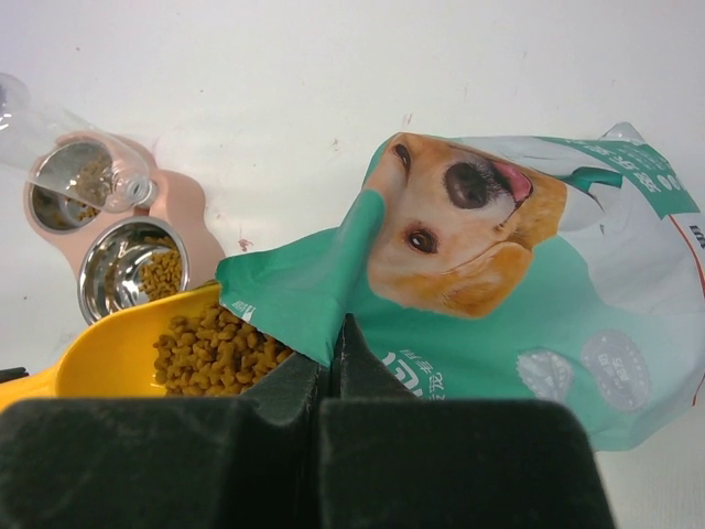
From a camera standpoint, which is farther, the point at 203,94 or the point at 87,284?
the point at 203,94

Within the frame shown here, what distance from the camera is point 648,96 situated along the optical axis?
41.6 centimetres

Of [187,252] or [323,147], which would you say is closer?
[187,252]

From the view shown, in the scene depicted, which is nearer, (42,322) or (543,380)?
(543,380)

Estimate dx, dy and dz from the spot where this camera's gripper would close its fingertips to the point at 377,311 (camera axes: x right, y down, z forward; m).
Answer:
(0.015, -0.002, 0.021)

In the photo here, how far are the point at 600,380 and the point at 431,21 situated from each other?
42.9cm

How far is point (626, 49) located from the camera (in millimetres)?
430

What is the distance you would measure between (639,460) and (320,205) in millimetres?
377

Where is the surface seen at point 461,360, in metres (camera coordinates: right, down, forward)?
(0.047, 0.042, 0.192)

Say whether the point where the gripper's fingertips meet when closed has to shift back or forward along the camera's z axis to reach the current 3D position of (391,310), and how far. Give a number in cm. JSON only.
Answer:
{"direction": "forward", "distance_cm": 2.6}

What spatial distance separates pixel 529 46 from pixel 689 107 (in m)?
0.163

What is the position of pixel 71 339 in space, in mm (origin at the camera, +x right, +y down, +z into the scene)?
(-338, 87, 508)

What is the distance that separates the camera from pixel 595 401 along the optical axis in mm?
218

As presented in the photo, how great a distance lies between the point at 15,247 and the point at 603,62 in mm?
726

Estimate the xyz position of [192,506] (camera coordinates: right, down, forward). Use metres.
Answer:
(-0.011, 0.017, 0.030)

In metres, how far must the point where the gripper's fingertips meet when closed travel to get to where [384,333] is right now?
0.031

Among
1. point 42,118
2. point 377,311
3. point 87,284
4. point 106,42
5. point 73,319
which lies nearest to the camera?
point 377,311

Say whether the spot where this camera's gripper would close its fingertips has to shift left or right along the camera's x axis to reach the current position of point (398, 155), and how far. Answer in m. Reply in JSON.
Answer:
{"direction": "right", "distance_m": 0.025}

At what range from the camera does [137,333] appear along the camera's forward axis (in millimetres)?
195

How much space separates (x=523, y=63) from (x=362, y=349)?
17.69 inches

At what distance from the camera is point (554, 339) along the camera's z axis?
8.44 inches

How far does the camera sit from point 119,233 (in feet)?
1.520

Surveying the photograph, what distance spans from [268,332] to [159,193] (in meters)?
0.389

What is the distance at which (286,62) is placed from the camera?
0.517 metres

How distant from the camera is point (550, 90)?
0.439 metres

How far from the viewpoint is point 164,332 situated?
19.9 centimetres

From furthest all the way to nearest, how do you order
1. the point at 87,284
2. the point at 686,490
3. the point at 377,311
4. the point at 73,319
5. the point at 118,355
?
the point at 73,319, the point at 87,284, the point at 686,490, the point at 118,355, the point at 377,311
